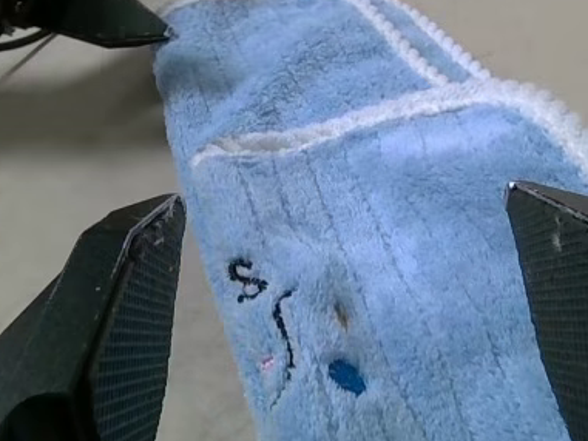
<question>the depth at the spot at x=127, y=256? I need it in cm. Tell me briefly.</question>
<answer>In camera coordinates, the spot at x=127, y=256 has a depth of 7.5 cm.</answer>
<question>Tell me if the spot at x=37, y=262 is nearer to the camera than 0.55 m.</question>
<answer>Yes</answer>
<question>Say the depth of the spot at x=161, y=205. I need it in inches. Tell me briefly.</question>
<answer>The spot at x=161, y=205 lies at roughly 3.7 in from the camera.</answer>
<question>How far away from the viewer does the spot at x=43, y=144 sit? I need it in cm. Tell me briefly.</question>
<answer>The spot at x=43, y=144 lies at roughly 27.8 cm from the camera.</answer>
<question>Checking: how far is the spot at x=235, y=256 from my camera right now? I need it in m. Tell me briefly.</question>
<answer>The estimated depth of the spot at x=235, y=256 from the camera is 0.181 m.</answer>
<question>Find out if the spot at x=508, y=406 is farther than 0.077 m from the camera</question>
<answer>Yes</answer>
